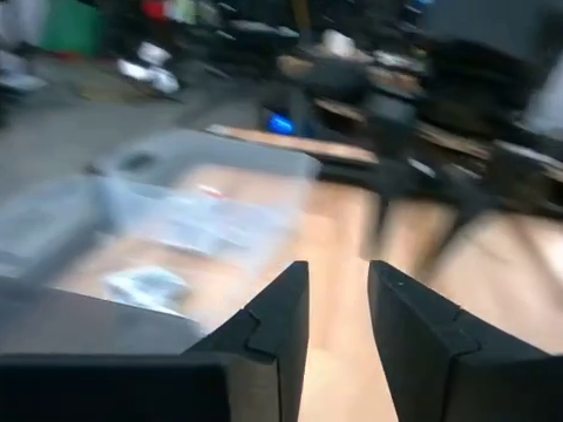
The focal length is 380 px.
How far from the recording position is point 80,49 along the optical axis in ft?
15.246

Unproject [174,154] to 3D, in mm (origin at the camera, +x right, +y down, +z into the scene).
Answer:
(-142, -76, 516)

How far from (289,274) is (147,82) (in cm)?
447.0

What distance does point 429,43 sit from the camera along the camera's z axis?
15.8cm

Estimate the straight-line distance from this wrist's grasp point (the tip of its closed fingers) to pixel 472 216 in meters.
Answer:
0.118

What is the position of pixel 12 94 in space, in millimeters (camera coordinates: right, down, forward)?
(-2390, -1039, 3523)

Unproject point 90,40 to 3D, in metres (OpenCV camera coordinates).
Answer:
(-2.252, -2.025, 4.642)

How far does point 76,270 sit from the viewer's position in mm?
363

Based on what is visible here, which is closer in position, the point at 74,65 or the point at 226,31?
the point at 226,31

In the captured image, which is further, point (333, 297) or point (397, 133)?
point (333, 297)

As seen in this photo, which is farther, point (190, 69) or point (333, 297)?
point (190, 69)

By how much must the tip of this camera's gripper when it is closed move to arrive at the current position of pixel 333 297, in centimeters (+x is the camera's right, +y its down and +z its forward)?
(3.2, 6.1, 24.8)

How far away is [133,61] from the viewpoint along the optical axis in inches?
159.45

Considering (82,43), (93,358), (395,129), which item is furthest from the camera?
(82,43)

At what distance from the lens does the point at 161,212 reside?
0.451 m

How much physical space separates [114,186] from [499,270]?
0.424 metres

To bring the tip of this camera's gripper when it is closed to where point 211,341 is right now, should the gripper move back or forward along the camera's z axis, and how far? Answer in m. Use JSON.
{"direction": "back", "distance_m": 0.045}

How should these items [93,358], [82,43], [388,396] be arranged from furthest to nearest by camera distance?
[82,43]
[388,396]
[93,358]

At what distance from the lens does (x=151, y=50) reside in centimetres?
401.5

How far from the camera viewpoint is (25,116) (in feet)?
10.734

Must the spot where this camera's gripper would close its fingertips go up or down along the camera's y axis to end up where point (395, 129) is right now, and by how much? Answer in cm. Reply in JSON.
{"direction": "up", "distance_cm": 6.4}

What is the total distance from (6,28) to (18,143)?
5.842ft

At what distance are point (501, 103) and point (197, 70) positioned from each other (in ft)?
16.180

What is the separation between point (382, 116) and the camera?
202 millimetres

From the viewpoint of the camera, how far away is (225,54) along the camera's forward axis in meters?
4.496

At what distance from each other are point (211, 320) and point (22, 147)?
2.989m
